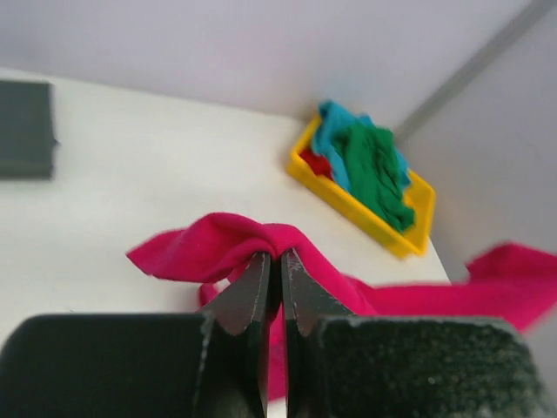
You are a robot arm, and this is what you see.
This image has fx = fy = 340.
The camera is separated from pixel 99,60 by 61.0 centimetres.
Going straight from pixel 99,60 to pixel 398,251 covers 71.6 centimetres.
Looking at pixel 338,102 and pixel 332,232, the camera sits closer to pixel 332,232.
